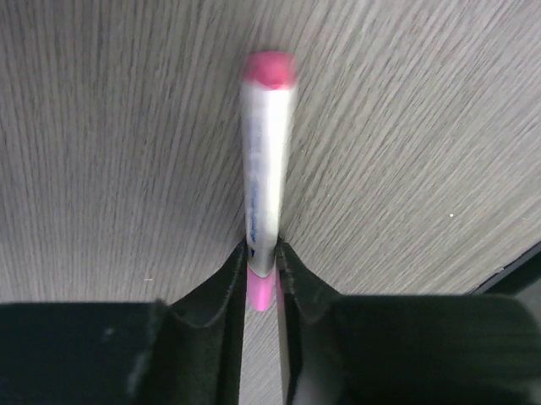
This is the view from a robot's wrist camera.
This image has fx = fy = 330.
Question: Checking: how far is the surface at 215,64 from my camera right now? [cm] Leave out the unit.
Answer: 9.5

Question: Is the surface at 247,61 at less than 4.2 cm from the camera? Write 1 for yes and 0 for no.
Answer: 0

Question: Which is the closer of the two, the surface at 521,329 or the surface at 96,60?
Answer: surface at 521,329

